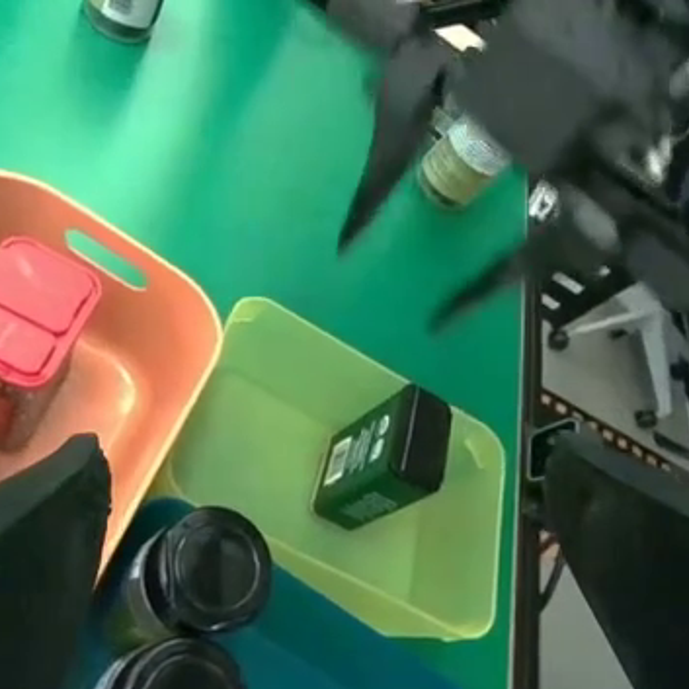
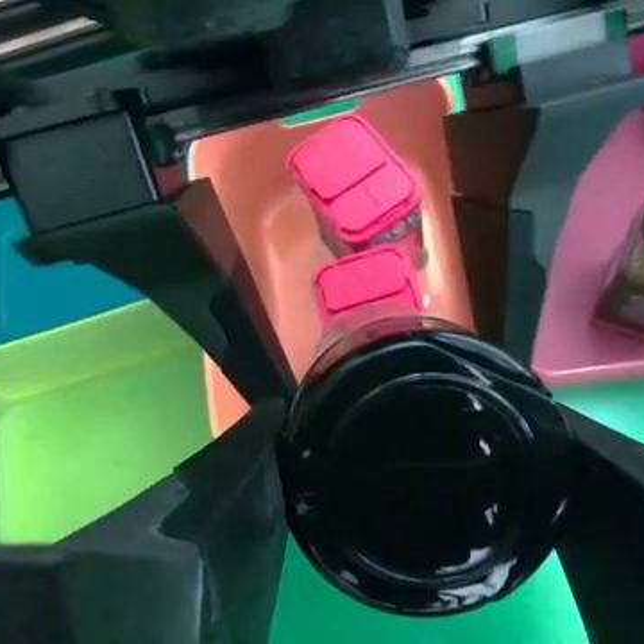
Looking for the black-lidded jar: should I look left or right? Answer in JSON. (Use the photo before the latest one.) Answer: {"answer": "left"}
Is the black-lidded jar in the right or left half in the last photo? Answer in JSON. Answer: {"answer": "right"}
